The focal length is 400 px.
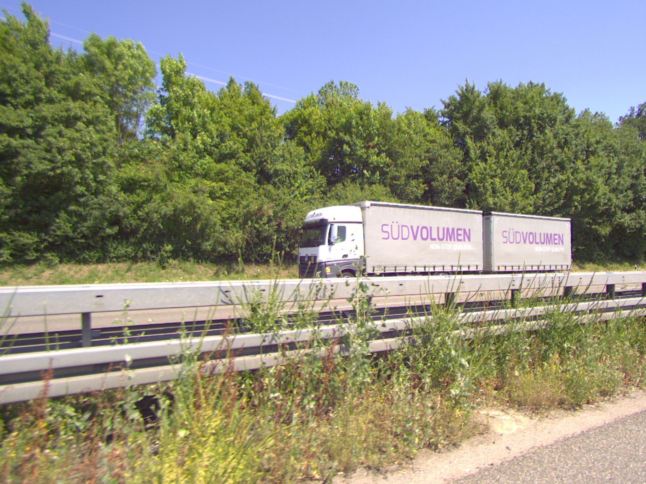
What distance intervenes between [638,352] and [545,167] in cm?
3885

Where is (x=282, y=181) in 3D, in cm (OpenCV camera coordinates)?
(-303, -443, 3104)

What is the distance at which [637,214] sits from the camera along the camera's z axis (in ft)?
148

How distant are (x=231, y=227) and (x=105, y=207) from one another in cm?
680

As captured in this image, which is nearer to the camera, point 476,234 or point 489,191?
point 476,234

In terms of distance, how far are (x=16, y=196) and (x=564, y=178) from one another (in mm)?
45071

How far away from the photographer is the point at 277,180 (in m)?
29.8

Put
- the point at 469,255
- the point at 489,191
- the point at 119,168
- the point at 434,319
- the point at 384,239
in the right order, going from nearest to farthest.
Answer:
1. the point at 434,319
2. the point at 384,239
3. the point at 469,255
4. the point at 119,168
5. the point at 489,191

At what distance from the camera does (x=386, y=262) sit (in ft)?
62.0

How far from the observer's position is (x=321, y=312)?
4.87 meters

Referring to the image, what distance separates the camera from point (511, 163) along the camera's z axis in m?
38.2

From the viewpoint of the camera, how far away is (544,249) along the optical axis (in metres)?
24.8

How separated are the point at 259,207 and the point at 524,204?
2575cm

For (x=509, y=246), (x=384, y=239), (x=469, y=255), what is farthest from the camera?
(x=509, y=246)

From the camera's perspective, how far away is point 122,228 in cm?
2434

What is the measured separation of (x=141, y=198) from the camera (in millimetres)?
23795

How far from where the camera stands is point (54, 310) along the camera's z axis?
305 cm

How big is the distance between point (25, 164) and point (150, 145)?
22.7 ft

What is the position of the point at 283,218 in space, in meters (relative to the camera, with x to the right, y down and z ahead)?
(-2.77, -1.62, 28.85)

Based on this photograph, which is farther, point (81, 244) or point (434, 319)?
point (81, 244)

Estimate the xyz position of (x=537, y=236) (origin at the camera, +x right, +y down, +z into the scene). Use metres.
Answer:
(13.36, -0.35, 24.63)

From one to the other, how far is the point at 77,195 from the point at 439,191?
27.6 metres
